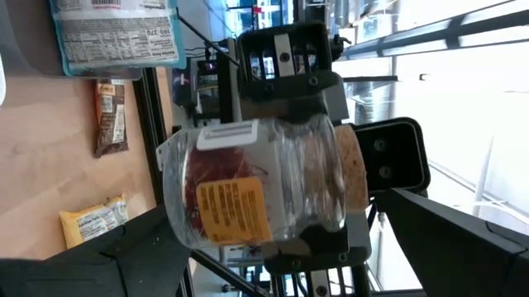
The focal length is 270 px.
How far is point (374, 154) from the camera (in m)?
0.172
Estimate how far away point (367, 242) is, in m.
0.140
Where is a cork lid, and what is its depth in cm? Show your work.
Pixel: (353, 167)
Endpoints: (346, 125), (359, 211)
Size in the image = sqrt((359 - 346)^2 + (211 - 125)^2) = 87 px
Real size: about 2.6 cm
Depth = focal length * real size / size in the image = 270 * 2.6 / 87 = 8.1 cm
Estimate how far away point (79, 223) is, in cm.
30.9
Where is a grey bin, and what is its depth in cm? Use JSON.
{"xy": [30, 50], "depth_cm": 28.2}
